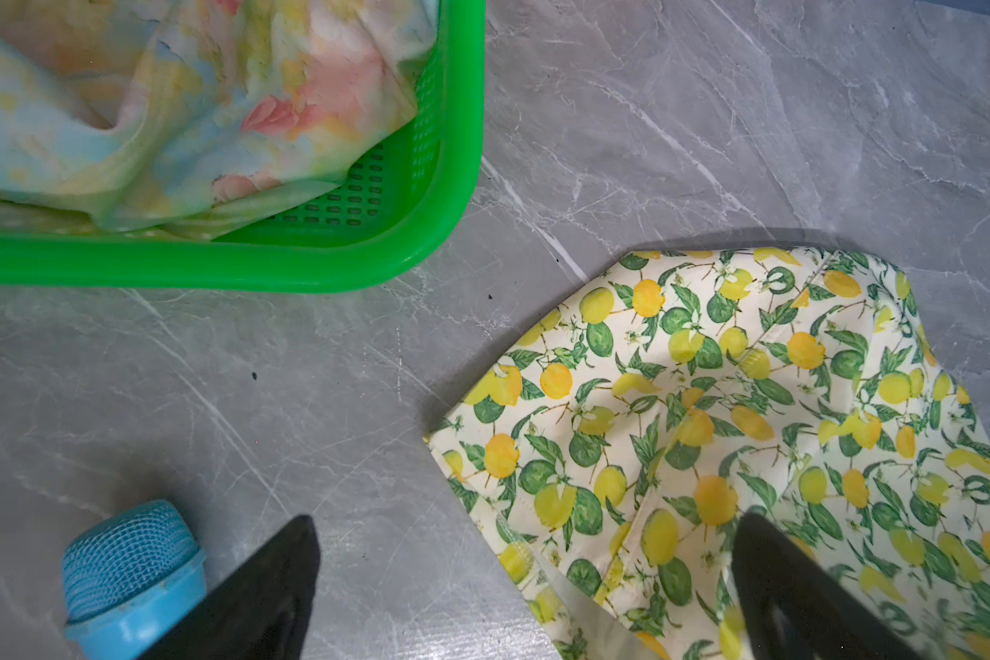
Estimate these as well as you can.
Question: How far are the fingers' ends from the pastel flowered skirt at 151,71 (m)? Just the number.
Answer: 0.230

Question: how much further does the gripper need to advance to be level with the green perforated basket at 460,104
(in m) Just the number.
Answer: 0.147

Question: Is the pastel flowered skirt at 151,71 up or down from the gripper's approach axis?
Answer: up

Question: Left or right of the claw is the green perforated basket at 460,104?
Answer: left

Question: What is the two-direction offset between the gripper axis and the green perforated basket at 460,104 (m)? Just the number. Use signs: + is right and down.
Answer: [-0.031, -0.067]

